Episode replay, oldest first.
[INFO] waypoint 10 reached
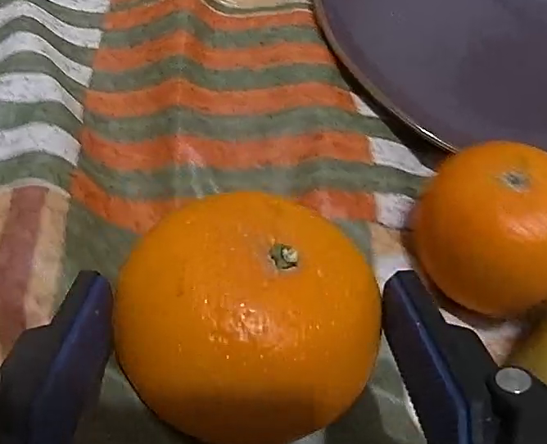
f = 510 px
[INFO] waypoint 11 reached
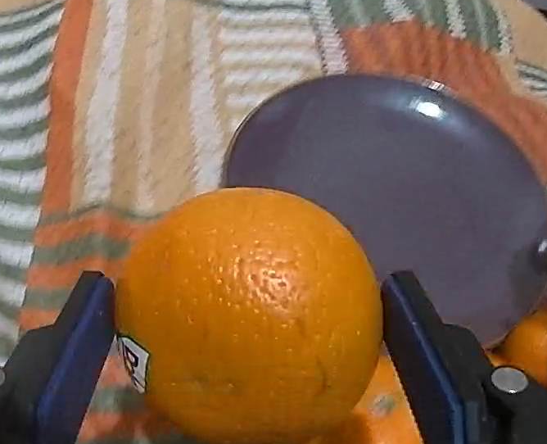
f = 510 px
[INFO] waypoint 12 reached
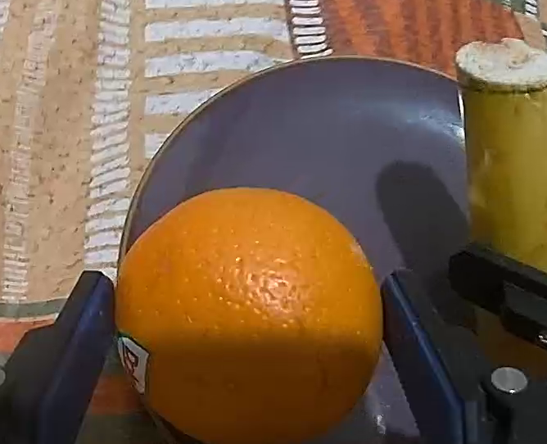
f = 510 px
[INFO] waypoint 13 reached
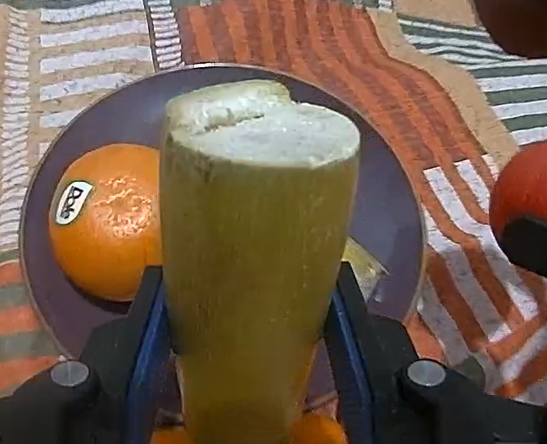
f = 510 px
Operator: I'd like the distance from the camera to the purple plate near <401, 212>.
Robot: 9.8 in
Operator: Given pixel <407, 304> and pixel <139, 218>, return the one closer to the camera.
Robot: pixel <139, 218>
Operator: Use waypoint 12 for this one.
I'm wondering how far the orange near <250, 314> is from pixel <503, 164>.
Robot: 3.1 in
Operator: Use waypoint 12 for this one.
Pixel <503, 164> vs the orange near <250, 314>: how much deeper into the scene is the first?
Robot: 1.0 in
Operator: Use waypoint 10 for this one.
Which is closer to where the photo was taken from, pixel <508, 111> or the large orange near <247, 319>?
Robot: the large orange near <247, 319>
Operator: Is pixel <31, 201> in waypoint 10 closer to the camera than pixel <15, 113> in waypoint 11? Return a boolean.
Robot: true
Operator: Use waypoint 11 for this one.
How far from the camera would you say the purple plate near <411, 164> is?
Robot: 11.6 in
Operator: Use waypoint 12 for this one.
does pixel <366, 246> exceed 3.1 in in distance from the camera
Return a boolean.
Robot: true
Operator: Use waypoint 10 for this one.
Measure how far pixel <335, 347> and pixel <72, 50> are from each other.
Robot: 6.5 in
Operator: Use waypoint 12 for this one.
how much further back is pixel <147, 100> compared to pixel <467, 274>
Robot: 2.9 in
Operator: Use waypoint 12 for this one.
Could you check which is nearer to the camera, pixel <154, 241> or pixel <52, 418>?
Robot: pixel <52, 418>
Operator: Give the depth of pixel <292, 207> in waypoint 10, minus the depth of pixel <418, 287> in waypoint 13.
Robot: -4.0 in
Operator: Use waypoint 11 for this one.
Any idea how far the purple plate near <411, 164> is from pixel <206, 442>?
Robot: 8.8 in
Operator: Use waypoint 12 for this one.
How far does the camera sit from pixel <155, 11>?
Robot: 9.4 in
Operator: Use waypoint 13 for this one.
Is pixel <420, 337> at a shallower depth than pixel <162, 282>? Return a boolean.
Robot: false
